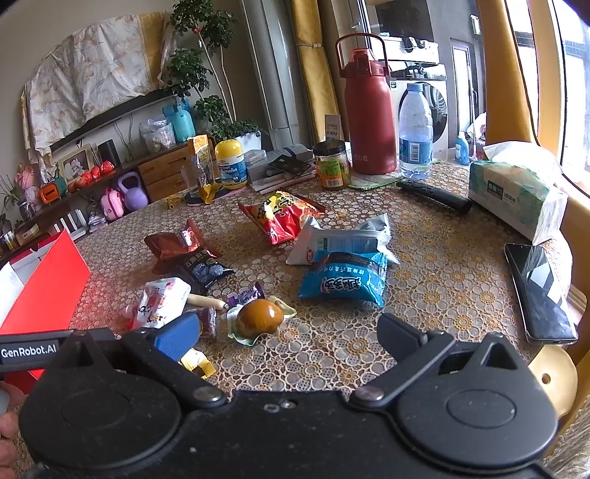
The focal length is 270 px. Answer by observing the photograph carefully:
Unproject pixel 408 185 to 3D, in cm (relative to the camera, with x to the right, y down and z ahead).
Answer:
(20.4, -11.3, 43.4)

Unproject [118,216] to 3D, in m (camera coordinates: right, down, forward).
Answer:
(-1.088, -0.218, 1.499)

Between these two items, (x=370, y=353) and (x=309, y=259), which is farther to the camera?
(x=309, y=259)

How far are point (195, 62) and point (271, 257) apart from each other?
5.216ft

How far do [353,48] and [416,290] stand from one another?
147.2 centimetres

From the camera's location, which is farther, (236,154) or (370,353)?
(236,154)

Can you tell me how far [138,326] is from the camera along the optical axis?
0.255m

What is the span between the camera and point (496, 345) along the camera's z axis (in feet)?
0.221

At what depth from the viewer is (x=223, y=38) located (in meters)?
1.265

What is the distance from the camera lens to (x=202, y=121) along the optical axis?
5.161 feet

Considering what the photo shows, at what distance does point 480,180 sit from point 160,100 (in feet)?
6.091

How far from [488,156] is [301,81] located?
1420mm

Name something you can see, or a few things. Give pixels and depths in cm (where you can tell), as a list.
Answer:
- blue packet (343, 278): 25.7 cm
- tissue box (516, 191): 26.3 cm
- water bottle (415, 132)
- white bag (341, 239): 30.4 cm
- wrapped brown egg (260, 317): 24.1 cm
- jar (332, 164): 46.2 cm

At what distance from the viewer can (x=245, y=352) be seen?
0.241 metres

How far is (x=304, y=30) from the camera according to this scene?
1.176 meters

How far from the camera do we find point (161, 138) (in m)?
1.399

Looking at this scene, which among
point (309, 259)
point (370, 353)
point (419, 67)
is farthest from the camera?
point (419, 67)

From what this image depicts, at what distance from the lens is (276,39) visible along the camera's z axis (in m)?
1.248
